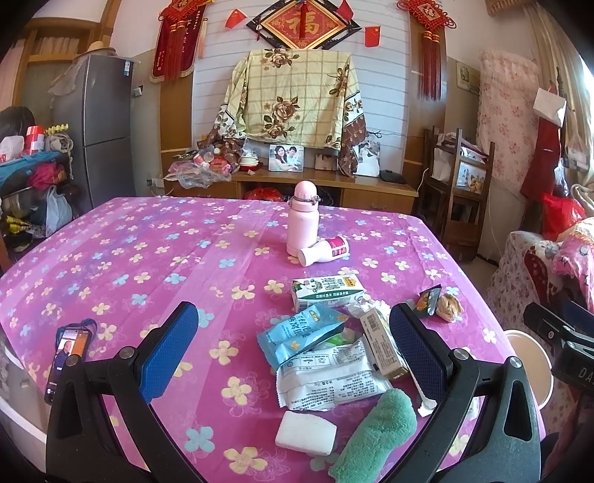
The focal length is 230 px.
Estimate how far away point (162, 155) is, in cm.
171.2
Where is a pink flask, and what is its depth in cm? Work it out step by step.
Location: (304, 215)
Edges: (302, 248), (304, 180)
Apparent size = √((304 − 302)² + (248 − 180)²) = 68 px
Real size ≈ 14.6 cm
Depth = focal length × real size ÷ apparent size = 230 × 14.6 ÷ 68 = 49.4 cm
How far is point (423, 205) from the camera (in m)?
1.652
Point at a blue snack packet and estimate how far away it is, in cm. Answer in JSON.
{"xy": [318, 322], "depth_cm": 31.2}
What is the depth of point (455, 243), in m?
1.301
